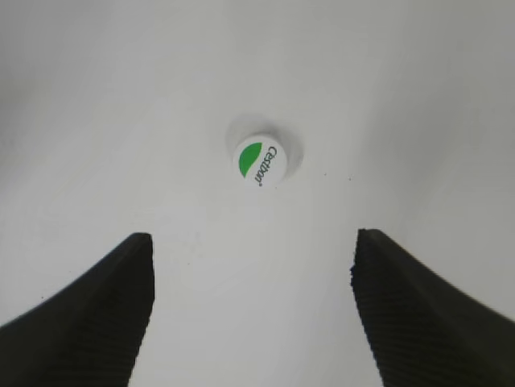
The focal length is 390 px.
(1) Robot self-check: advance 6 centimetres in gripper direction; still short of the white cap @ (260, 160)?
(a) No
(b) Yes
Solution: b
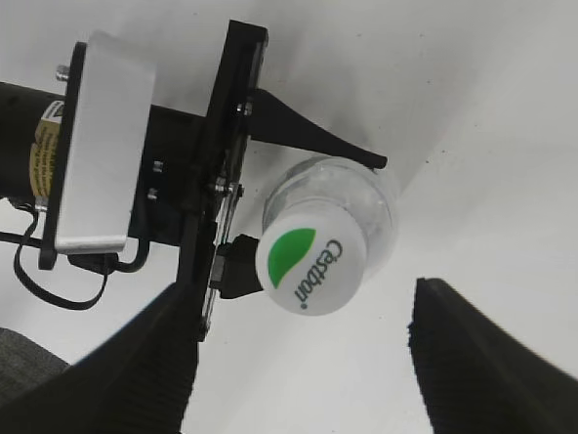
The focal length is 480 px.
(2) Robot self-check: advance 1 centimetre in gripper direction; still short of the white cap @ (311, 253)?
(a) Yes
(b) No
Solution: a
